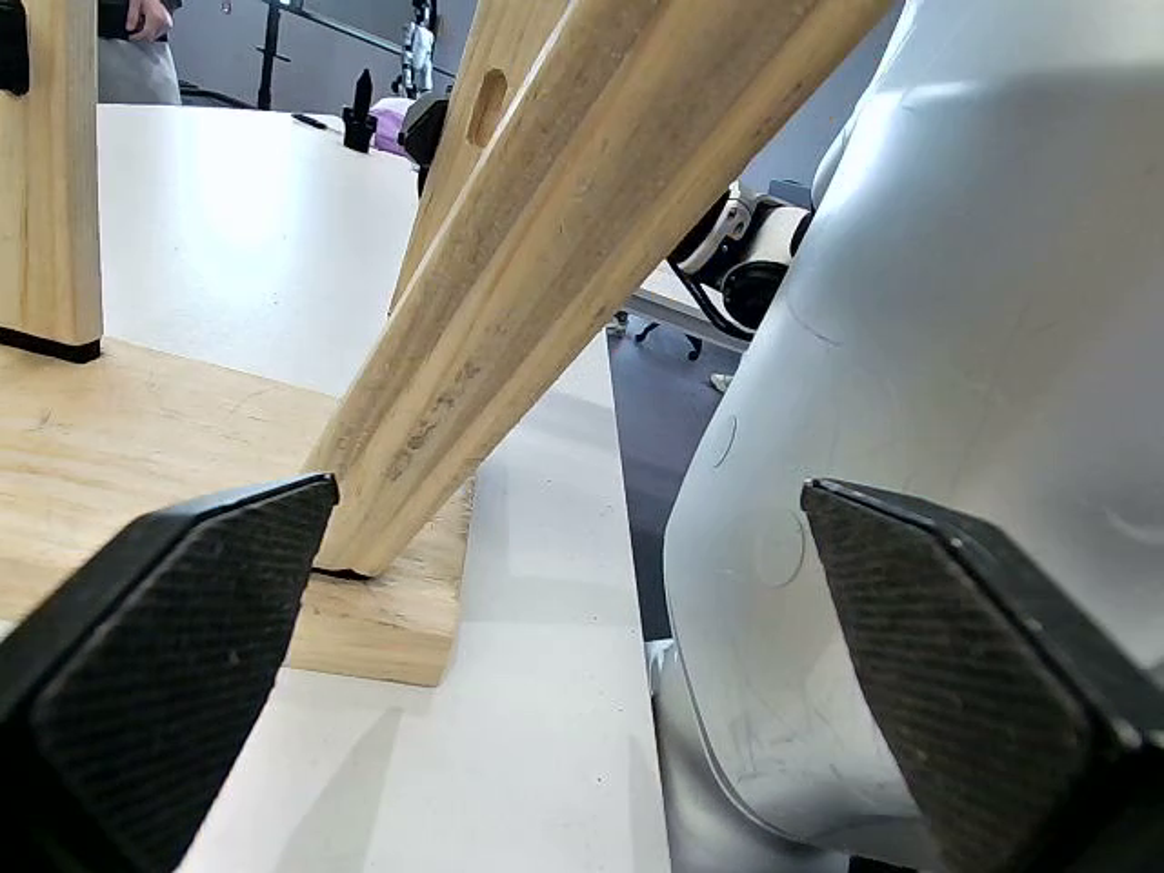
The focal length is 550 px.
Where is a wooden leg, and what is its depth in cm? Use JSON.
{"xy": [644, 104], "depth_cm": 9.8}
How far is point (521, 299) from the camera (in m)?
0.122
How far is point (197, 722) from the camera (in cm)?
6.4
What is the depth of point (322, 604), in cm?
17.3
